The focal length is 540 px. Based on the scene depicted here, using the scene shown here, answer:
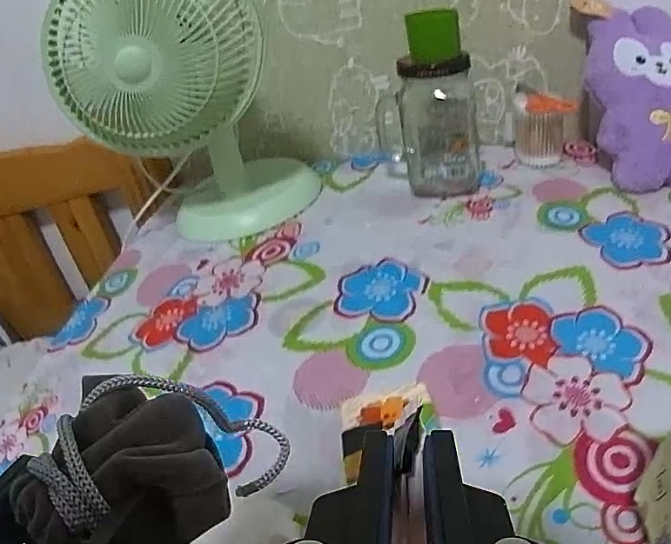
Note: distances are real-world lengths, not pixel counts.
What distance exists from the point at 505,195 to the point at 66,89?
44.8 cm

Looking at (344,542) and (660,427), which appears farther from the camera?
(660,427)

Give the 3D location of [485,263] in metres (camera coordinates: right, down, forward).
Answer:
(0.123, -0.008, 0.430)

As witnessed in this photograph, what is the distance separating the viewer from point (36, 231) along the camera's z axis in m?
0.822

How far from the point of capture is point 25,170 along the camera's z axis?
0.730m

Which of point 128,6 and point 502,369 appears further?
point 128,6

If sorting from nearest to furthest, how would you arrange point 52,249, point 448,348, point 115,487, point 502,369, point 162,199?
1. point 115,487
2. point 502,369
3. point 448,348
4. point 162,199
5. point 52,249

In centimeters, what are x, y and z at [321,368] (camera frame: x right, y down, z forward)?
(-1.0, 6.7, 36.8)

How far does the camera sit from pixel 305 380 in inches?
14.27

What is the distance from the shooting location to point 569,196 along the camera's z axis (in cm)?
49.2

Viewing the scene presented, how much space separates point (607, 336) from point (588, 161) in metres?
0.296

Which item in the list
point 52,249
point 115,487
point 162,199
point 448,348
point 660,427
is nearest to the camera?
point 115,487

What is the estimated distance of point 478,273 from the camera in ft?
1.376

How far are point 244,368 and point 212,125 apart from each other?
0.231 m

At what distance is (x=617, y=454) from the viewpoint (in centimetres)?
25.5

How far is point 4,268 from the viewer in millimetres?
860

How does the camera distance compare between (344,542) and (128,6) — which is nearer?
(344,542)

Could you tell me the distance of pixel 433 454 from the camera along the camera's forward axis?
0.104 m

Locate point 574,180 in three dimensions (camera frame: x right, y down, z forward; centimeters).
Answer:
(24.8, -10.0, 51.8)

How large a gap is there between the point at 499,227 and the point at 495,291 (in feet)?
0.319

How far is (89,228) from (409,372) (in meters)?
0.628

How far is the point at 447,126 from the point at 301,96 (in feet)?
0.770

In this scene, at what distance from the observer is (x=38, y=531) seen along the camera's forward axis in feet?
0.344
